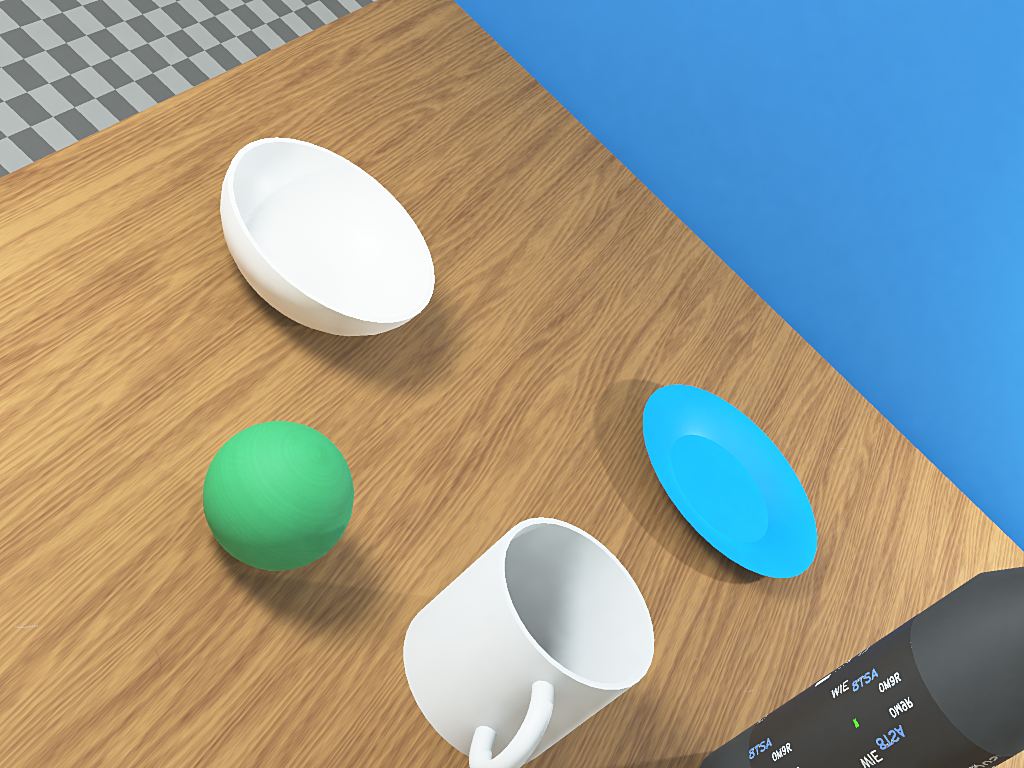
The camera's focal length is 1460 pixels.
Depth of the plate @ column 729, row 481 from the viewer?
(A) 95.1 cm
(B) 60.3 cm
(A) 95.1 cm
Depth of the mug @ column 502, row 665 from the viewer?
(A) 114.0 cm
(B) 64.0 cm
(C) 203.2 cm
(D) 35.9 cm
(B) 64.0 cm
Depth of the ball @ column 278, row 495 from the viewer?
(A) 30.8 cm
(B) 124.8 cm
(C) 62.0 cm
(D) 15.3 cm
(C) 62.0 cm
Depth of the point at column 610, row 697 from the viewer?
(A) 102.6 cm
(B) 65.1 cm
(B) 65.1 cm
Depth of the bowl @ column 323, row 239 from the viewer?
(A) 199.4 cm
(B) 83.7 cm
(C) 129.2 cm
(B) 83.7 cm
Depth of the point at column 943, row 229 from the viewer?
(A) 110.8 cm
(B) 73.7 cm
(A) 110.8 cm
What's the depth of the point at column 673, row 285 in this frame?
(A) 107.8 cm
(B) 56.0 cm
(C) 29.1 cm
(A) 107.8 cm
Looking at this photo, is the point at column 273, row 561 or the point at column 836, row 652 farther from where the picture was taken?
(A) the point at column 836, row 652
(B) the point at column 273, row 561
(A) the point at column 836, row 652
